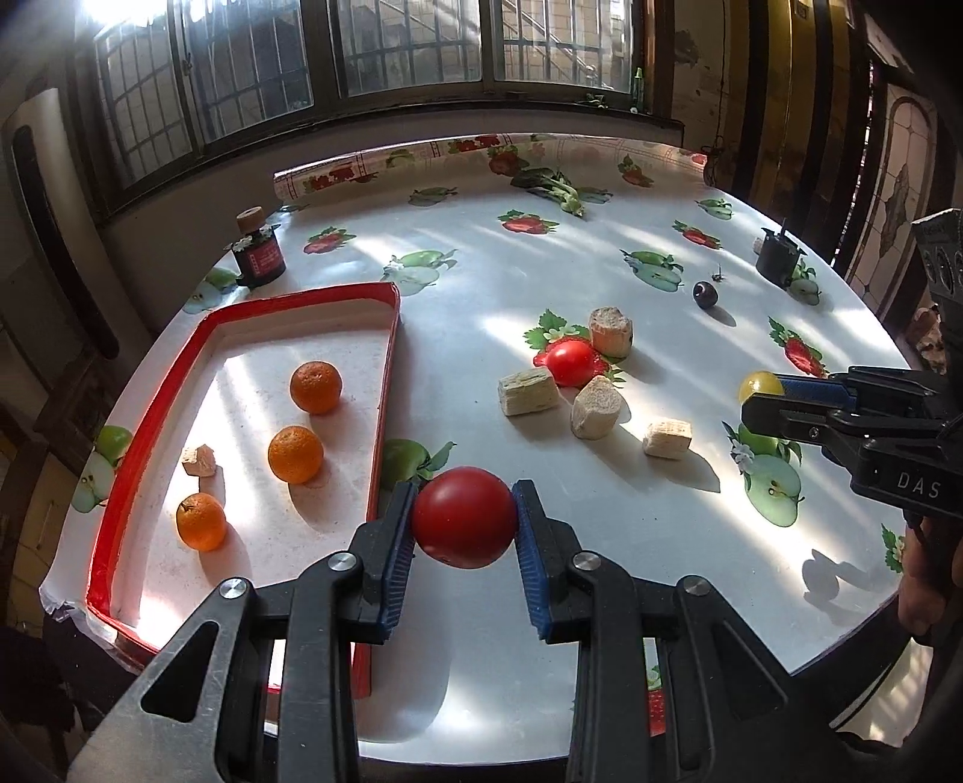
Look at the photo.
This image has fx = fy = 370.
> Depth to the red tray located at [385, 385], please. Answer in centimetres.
That's 22.5 cm.
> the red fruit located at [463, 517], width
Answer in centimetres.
My estimate is 3.1 cm.
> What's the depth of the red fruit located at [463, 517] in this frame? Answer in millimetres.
Somewhere near 99 mm.
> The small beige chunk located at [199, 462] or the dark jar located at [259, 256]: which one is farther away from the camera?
The dark jar, I'd say.
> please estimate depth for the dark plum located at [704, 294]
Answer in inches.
12.0 in.
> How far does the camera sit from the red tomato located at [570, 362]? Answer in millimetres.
Maybe 241 mm.
